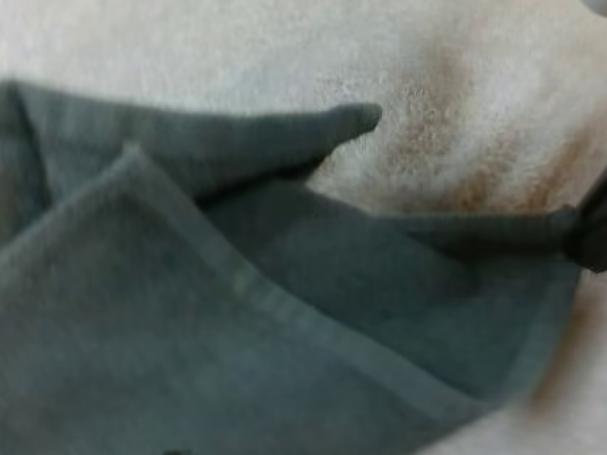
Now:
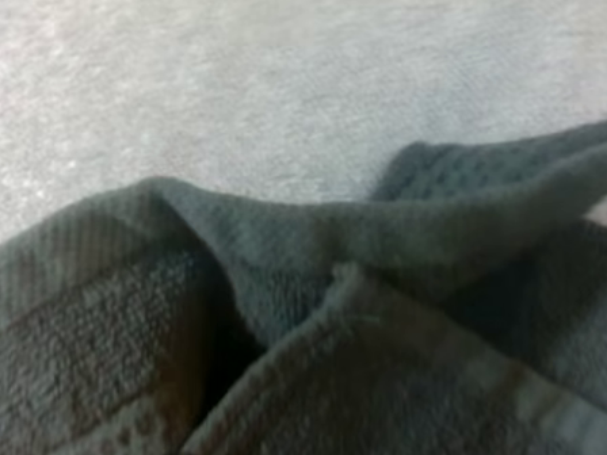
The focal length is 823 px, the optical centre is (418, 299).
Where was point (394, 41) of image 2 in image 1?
[182, 87]
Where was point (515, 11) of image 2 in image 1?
[263, 85]
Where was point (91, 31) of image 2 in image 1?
out of view
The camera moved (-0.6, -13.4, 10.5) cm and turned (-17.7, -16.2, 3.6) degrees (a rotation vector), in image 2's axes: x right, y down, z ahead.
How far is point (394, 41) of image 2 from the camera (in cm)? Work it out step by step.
Same point in image 1: (182, 87)
Lens distortion: small
Without the rotation = (182, 87) rotated by (17.7, 16.2, -3.6) degrees = (385, -192)
Shift in y = -192 − 41 = -233 px
Pixels from centre = -192 − 299 = -491 px
Depth = (focal length × move down − pixels from centre × move ahead) ÷ shift = (823 × (-13.4) − (-491) × 10.5) ÷ (-233) = (-11028.2 − (-5155.5)) ÷ (-233) = -5872.7 ÷ (-233) = 25.2 cm
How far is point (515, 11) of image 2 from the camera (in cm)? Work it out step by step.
Same point in image 1: (263, 85)
Lens distortion: small
Without the rotation = (263, 85) rotated by (17.7, 16.2, -3.6) degrees = (471, -211)
Shift in y = -211 − 11 = -222 px
Pixels from centre = -211 − 299 = -510 px
Depth = (focal length × move down − pixels from centre × move ahead) ÷ shift = (823 × (-13.4) − (-510) × 10.5) ÷ (-222) = (-11028.2 − (-5355)) ÷ (-222) = -5673.2 ÷ (-222) = 25.6 cm
